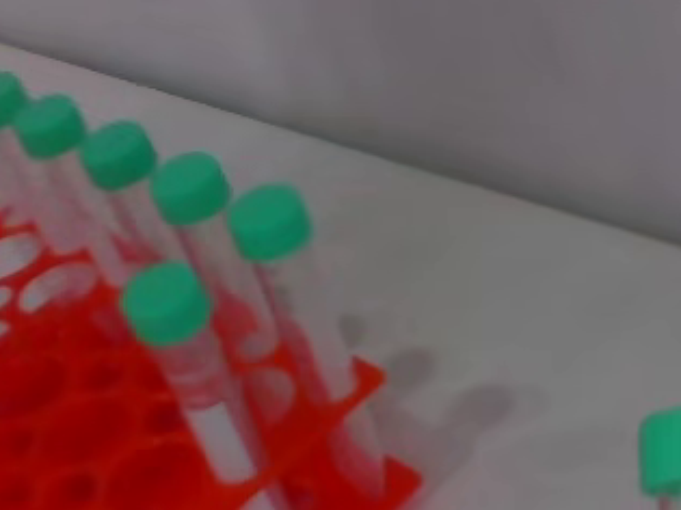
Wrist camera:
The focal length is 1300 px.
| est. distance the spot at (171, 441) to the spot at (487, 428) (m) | 0.105 |
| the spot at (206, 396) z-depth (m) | 0.360 |
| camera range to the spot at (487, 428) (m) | 0.439 |
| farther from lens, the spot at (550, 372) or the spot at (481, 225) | spot at (481, 225) |
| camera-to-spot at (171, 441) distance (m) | 0.419 |
